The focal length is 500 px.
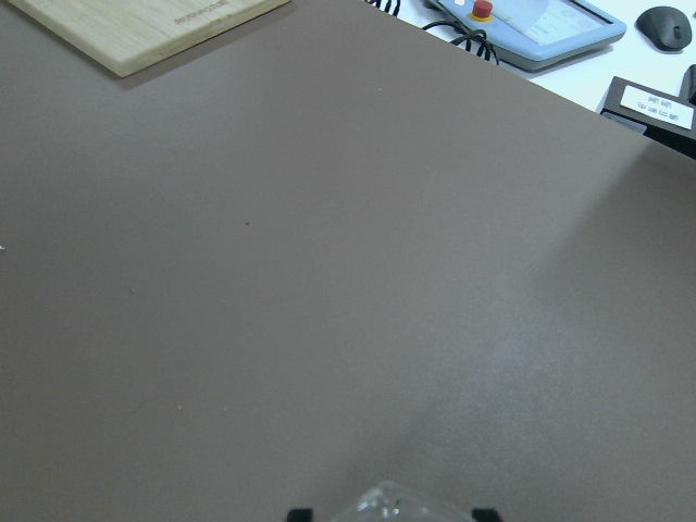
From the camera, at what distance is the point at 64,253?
353 mm

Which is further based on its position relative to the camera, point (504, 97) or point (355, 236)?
point (504, 97)

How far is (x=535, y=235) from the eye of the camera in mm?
398

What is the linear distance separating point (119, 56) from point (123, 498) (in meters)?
0.40

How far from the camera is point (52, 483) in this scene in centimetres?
26.2

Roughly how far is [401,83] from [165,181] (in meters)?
0.26

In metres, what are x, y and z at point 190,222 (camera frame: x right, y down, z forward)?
(-0.120, -0.028, 0.379)

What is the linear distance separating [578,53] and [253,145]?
22.67 inches

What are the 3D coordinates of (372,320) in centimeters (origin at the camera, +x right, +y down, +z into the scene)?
(1.6, 4.1, 33.9)

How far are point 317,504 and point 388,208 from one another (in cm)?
22.5

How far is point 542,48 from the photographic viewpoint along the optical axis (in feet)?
2.35

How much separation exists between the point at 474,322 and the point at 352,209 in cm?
13.1

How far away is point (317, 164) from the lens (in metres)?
0.43

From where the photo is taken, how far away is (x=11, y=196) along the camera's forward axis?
38.2cm

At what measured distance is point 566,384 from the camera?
320 mm

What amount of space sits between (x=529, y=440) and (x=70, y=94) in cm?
47.7

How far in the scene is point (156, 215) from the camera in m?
0.38

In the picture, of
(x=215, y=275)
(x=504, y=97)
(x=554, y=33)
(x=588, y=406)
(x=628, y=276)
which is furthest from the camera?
(x=554, y=33)

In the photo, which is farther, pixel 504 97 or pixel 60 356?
pixel 504 97

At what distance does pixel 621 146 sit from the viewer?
18.79 inches

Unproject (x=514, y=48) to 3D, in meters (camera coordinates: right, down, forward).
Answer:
(0.234, -0.299, 0.711)

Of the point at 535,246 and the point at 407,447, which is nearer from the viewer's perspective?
the point at 407,447

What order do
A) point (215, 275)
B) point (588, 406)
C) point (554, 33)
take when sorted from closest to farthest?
point (588, 406) < point (215, 275) < point (554, 33)
